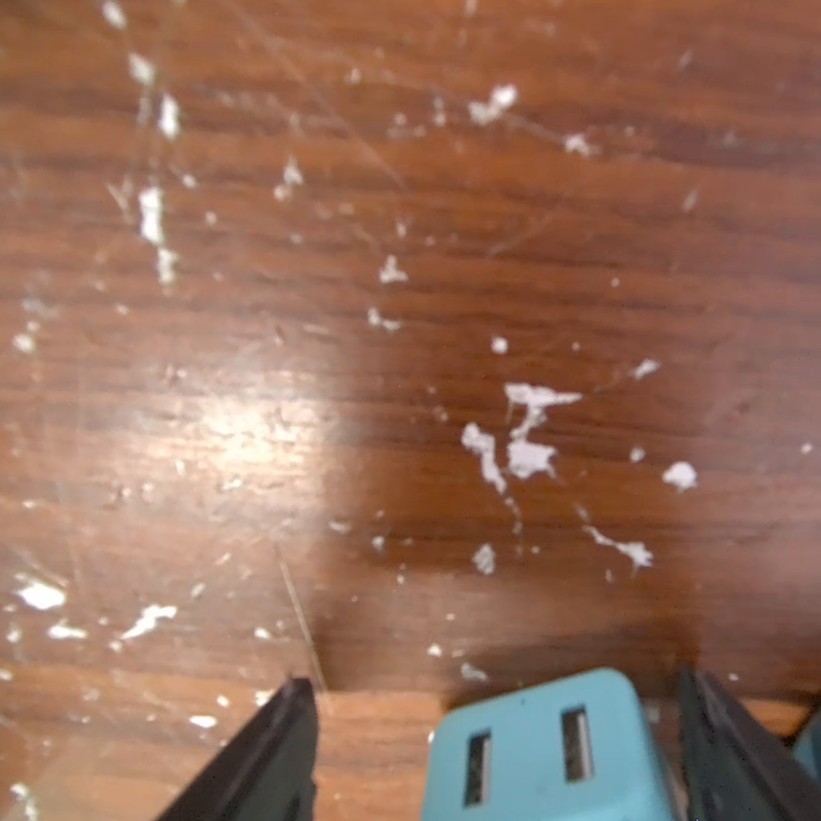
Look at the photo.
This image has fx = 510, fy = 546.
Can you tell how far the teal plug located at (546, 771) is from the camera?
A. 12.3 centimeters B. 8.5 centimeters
B
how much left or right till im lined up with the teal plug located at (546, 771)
1.1 centimeters right
